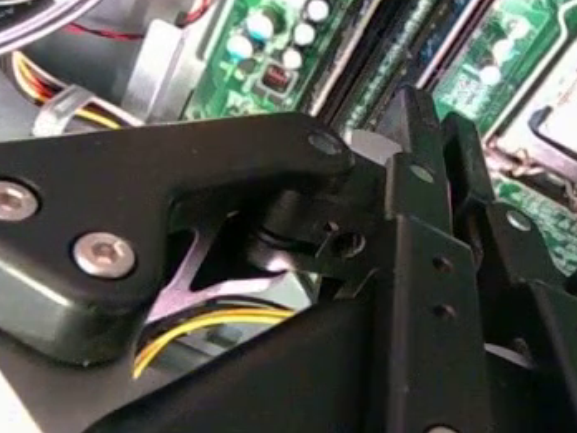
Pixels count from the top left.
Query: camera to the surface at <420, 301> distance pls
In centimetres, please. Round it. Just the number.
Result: 8
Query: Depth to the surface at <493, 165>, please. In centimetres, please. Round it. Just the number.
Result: 22
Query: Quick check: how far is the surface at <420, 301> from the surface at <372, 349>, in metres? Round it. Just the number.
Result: 0.01
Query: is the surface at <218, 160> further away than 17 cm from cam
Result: no
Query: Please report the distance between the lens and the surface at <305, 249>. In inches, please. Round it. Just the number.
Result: 5
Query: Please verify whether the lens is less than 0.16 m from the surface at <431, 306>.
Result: yes
